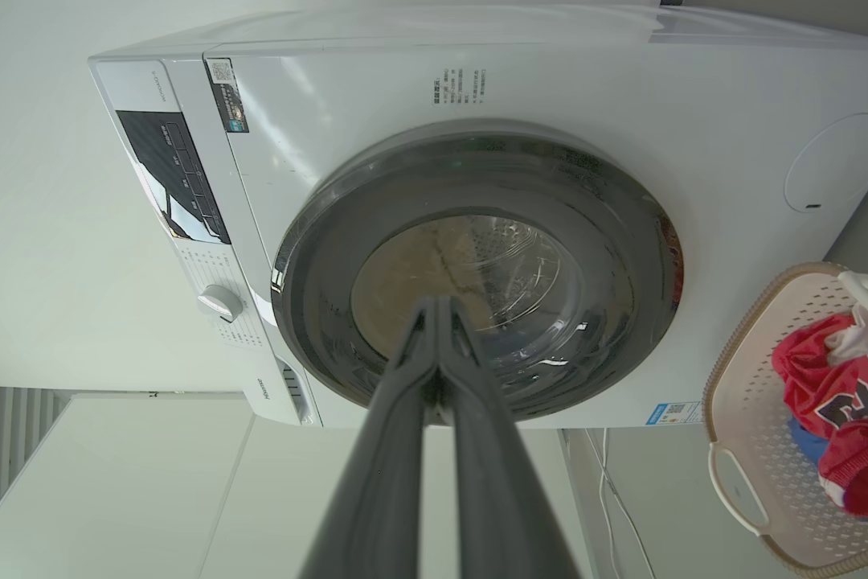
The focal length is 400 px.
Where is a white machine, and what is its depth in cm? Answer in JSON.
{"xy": [576, 166], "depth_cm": 35.4}
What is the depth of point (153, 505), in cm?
113.1
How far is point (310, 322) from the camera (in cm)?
49.2
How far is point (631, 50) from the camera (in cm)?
34.0
